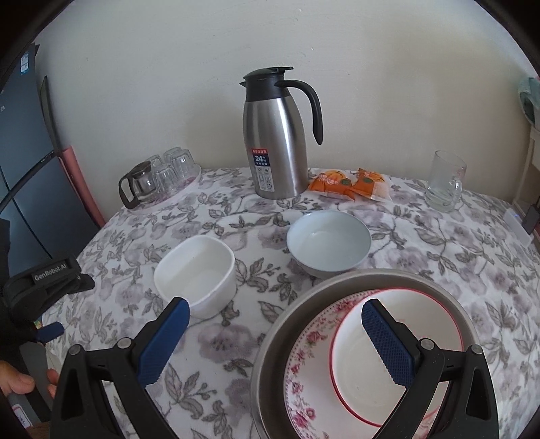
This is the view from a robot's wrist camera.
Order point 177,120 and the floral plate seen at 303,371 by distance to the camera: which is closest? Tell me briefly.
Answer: The floral plate seen at 303,371 sits closer.
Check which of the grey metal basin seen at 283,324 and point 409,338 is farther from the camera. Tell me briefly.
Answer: That's the grey metal basin seen at 283,324.
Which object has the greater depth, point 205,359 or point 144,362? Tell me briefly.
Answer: Farther: point 205,359
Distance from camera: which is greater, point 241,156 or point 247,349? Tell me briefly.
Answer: That would be point 241,156.
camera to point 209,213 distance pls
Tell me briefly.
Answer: Looks like 17.4in.
